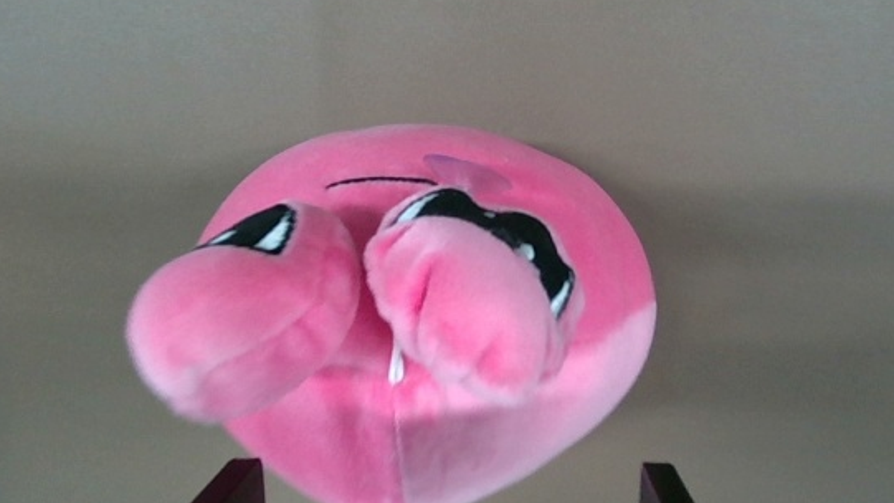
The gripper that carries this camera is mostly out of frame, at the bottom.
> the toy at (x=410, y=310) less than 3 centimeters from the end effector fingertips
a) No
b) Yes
a)
